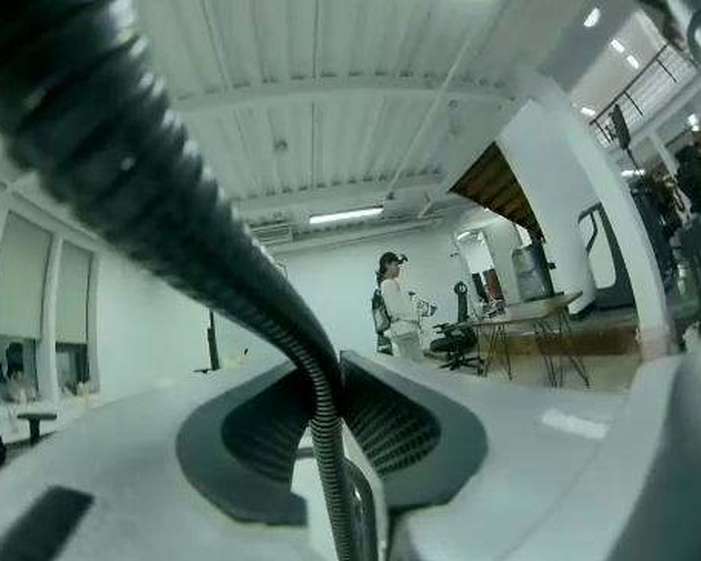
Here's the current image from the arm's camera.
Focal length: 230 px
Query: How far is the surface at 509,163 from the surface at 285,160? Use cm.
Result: 277 cm
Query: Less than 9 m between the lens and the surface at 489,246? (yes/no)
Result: yes
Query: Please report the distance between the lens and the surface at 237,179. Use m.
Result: Looks like 2.44 m.
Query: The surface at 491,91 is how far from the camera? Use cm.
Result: Maybe 178 cm.
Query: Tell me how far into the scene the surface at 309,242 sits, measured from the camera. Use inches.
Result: Roughly 167 in from the viewpoint.
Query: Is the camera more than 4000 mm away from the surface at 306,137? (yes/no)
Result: no
